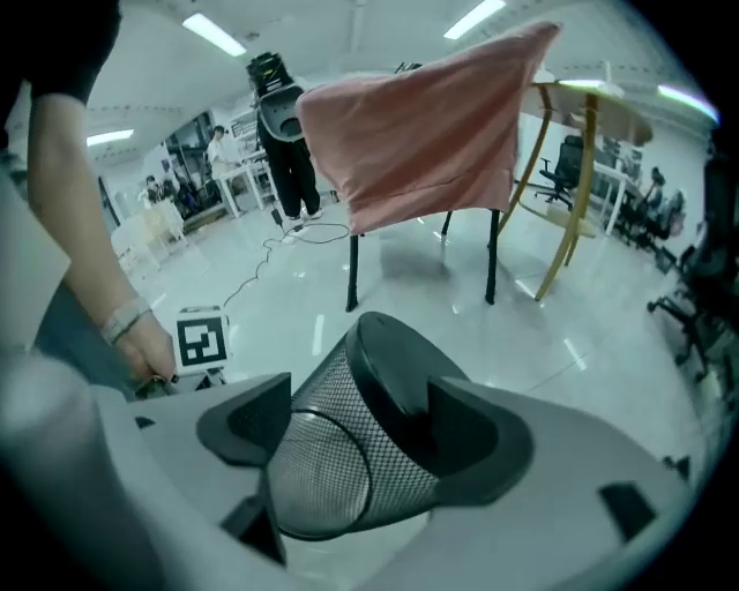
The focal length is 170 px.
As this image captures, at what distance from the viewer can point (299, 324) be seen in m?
0.567

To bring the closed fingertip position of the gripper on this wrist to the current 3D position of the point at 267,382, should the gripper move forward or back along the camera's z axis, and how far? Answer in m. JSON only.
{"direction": "back", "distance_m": 0.045}

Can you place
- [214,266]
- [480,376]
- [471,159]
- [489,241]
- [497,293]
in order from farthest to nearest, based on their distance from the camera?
[214,266] > [489,241] > [497,293] > [480,376] > [471,159]

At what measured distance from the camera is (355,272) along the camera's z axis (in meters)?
0.560

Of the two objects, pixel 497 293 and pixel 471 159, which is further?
pixel 497 293

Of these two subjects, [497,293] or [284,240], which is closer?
[497,293]

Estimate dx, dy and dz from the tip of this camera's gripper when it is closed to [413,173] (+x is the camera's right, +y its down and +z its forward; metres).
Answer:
(0.127, -0.337, 0.242)

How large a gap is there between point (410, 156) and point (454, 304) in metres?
0.455

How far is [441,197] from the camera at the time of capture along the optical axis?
1.240 ft

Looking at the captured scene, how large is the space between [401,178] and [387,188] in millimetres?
43

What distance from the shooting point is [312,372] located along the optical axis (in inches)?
17.19

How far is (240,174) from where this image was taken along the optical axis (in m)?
2.112

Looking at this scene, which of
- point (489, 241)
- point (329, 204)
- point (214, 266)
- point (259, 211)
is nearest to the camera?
point (489, 241)

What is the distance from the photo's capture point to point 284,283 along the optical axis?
76.3 cm

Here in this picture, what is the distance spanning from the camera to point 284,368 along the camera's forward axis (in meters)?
0.450

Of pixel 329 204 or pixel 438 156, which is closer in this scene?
pixel 438 156

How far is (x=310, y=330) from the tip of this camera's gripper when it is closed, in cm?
47.0

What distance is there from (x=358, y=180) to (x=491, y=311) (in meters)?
0.561

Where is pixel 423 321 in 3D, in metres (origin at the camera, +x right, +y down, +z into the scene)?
(0.186, 0.080, 0.516)

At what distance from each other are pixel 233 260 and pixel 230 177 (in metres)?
2.087

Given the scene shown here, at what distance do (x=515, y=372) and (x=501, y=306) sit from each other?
0.241 meters

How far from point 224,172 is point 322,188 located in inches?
71.70

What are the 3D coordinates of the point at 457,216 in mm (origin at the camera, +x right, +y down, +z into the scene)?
(695, -578, 1114)

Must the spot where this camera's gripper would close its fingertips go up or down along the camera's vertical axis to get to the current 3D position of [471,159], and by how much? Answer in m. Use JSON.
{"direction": "up", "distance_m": 0.357}

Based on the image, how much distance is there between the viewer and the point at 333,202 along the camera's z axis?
1.818 metres

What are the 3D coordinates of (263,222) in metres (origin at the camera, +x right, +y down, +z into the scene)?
(-1.093, -0.816, 1.703)

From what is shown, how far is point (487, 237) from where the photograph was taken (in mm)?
864
